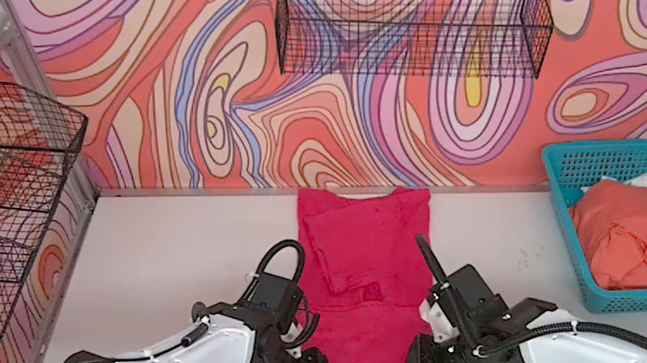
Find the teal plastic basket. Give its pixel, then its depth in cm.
(567, 170), 120.6 cm
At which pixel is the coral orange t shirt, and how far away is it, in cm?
(632, 239), 107.1 cm
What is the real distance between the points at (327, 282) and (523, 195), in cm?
44.4
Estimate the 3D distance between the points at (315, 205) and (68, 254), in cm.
47.9
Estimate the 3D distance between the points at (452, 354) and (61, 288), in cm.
74.6
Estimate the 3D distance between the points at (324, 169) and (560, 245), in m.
0.47
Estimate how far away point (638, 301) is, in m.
1.02
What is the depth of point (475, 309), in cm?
74.7
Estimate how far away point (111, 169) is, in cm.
123.8
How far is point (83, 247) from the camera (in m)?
1.16
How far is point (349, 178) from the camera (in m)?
1.27
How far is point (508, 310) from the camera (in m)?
0.72
